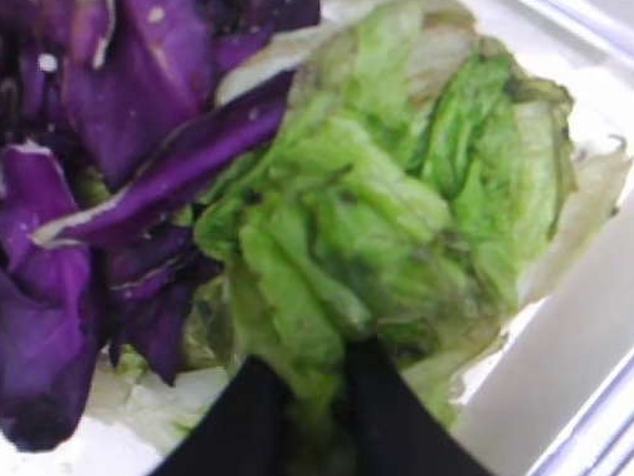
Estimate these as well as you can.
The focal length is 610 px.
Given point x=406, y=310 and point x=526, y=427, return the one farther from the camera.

Point x=526, y=427.

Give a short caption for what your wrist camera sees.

Gripper reaching into green and purple leaves

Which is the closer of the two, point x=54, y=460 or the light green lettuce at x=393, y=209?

The light green lettuce at x=393, y=209.

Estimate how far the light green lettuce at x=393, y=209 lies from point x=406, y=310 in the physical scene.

About 18mm.

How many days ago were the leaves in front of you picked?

I can't tell from the photo when they were picked.

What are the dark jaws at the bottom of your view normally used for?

Gripping and picking things up

